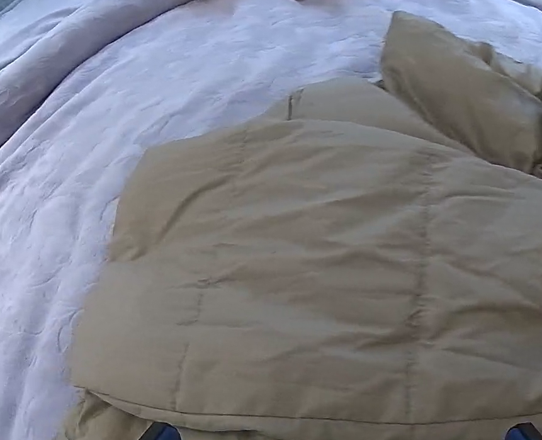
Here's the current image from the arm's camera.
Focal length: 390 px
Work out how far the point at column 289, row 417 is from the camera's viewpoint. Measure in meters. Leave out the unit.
0.14
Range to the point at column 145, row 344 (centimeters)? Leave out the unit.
18
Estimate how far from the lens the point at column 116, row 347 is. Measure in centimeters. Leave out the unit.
18
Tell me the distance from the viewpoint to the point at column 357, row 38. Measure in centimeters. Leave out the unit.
38
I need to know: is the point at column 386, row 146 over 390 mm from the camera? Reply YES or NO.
NO
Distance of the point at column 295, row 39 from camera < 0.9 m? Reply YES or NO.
YES
